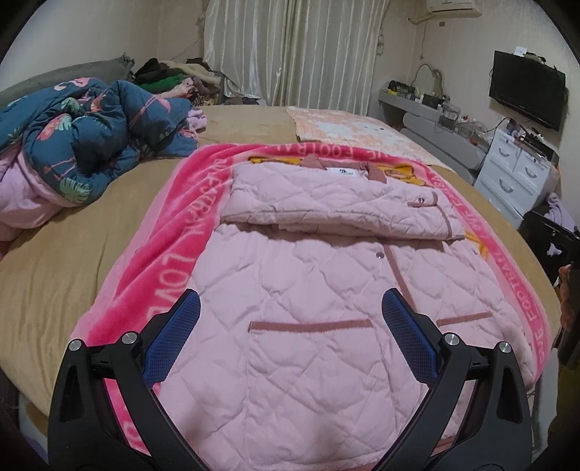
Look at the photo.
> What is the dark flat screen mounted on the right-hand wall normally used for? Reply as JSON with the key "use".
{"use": "watching programmes and videos"}
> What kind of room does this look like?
A bedroom
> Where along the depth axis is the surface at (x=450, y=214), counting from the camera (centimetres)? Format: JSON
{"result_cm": 42.4}
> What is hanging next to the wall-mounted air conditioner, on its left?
A light-coloured curtain hangs to the left of the air conditioner.
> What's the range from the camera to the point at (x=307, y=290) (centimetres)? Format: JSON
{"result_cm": 27.9}
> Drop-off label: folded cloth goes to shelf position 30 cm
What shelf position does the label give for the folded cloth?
30 cm
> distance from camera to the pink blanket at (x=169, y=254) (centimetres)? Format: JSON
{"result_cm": 32.3}
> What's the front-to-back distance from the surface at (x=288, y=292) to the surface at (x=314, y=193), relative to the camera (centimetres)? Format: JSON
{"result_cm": 10.8}
